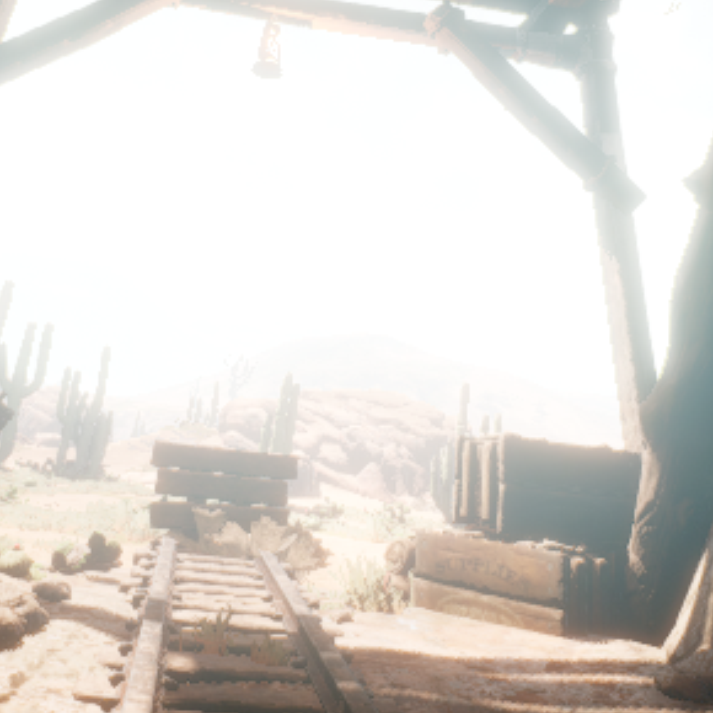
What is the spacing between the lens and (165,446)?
6.61 m

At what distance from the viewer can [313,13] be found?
5851mm

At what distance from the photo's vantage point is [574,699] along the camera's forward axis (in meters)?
3.76

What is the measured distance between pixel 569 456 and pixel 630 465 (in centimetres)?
49

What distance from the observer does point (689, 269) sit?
15.4ft

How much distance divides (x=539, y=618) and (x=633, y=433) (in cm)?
162

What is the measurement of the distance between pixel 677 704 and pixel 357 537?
483 inches

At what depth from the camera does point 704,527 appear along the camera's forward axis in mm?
4937

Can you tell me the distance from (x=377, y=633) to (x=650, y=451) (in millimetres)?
1960

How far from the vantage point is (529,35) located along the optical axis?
614 centimetres

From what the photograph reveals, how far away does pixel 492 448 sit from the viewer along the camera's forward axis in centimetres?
550

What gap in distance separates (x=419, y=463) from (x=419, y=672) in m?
30.7

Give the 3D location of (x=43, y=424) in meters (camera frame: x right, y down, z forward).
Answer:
(-20.97, 4.08, 53.67)

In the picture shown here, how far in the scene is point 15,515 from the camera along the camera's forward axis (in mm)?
12725

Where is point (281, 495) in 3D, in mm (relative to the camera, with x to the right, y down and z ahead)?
(-626, 1056, 6772)

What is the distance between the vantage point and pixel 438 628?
493cm

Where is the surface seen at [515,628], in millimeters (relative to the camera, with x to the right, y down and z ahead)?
(899, 1490, 5023)

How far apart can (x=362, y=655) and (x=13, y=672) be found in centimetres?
162
